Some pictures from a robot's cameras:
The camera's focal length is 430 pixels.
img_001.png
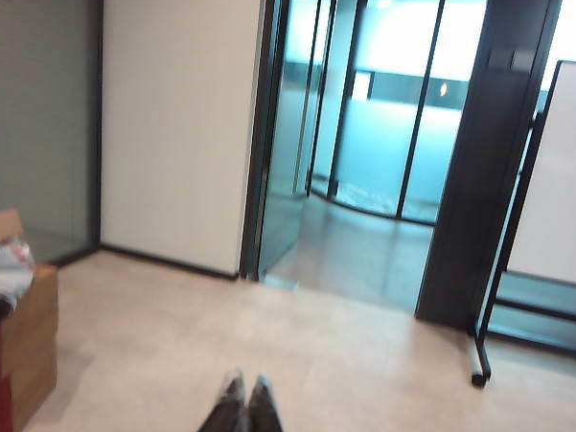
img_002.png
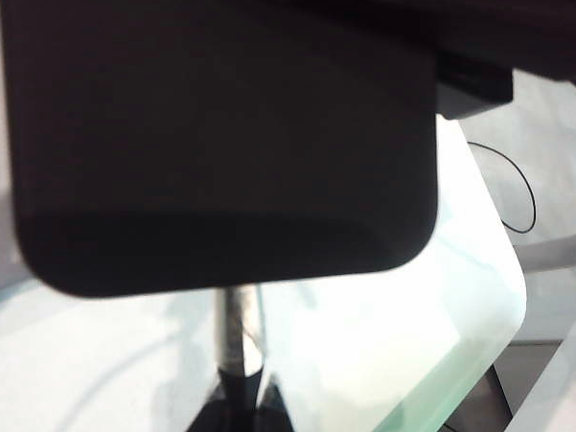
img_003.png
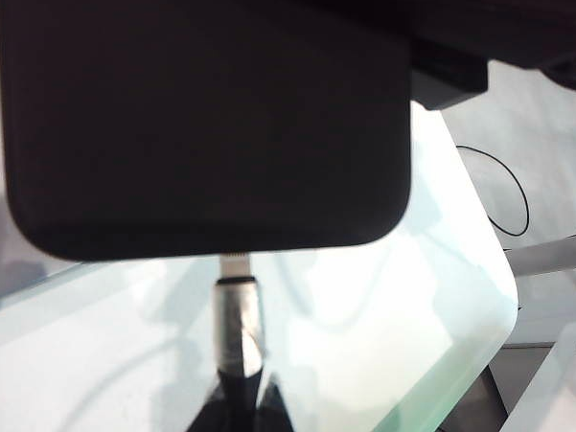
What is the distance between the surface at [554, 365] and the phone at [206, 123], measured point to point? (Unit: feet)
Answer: 1.1
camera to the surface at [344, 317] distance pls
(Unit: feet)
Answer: 0.9
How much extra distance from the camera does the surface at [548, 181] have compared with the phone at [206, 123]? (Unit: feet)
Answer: 6.4
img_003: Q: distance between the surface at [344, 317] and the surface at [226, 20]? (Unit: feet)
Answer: 0.8
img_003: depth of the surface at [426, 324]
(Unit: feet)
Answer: 1.1
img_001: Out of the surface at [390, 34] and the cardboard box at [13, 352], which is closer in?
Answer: cardboard box at [13, 352]
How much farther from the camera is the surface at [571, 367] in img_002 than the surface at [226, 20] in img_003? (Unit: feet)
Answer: 0.8
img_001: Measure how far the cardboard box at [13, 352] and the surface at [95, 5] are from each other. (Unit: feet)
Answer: 6.6
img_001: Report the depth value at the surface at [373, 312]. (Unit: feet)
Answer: 8.2
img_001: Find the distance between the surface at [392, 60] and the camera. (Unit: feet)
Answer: 13.7
